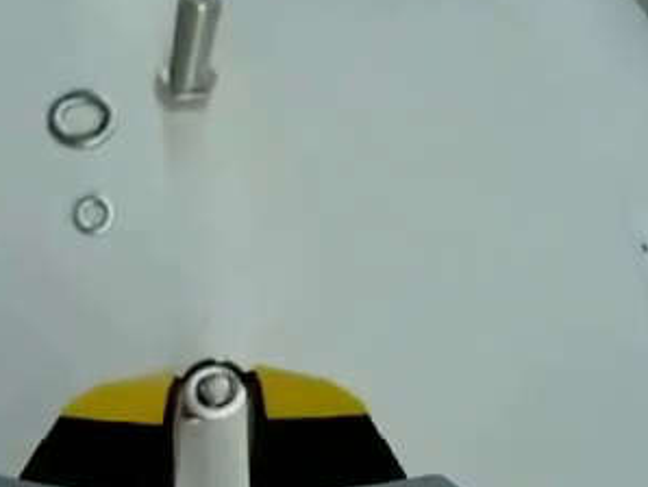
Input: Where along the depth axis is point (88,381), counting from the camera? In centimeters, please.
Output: Maybe 16.2 cm.
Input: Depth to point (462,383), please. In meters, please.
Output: Looks like 0.225 m.
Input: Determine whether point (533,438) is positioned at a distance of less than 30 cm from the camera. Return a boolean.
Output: true
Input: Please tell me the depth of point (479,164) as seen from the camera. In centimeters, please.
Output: Looks like 29.1 cm.
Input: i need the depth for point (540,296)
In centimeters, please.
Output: 26.7 cm, roughly.
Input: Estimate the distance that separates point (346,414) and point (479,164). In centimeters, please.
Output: About 23.8 cm apart.
